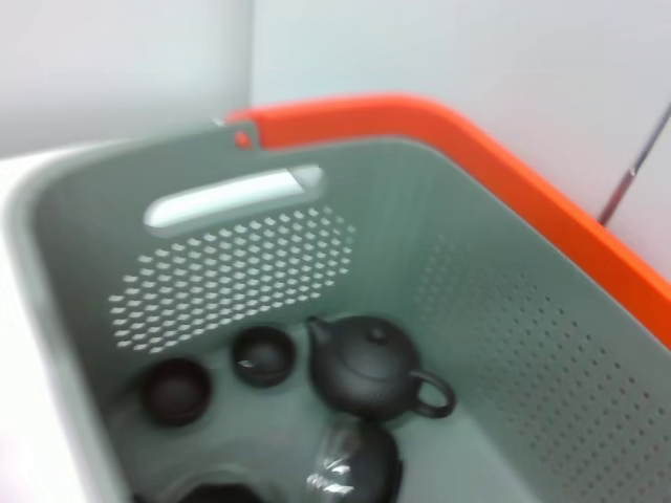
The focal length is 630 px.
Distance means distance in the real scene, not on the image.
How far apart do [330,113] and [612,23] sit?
0.154 metres

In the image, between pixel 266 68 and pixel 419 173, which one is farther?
pixel 266 68

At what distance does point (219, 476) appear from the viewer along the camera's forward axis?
15.89 inches

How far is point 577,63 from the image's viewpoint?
1.131ft

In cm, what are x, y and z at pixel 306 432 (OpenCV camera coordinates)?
(-2.4, 12.1, 43.1)

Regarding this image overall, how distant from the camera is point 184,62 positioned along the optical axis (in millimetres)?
641

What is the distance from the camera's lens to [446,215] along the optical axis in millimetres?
408

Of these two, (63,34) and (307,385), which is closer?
(307,385)

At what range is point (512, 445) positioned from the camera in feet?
1.425

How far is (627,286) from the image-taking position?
325 millimetres

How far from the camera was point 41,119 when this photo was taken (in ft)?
2.040

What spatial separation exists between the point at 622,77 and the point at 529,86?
5.9cm

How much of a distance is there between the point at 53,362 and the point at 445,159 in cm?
24.5

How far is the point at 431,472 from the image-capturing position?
1.408ft

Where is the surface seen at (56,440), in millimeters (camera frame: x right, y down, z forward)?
(-183, 119, 409)

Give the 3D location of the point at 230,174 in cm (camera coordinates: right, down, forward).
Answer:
(-6.4, -4.5, 36.2)

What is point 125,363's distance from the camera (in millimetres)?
416

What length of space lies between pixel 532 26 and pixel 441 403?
261 mm

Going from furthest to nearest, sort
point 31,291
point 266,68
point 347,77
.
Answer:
point 266,68 → point 347,77 → point 31,291

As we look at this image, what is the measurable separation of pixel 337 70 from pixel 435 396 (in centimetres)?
28.1

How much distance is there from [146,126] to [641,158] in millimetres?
511

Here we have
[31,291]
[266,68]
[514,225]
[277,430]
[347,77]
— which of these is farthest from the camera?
[266,68]

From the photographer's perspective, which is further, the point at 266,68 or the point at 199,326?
the point at 266,68
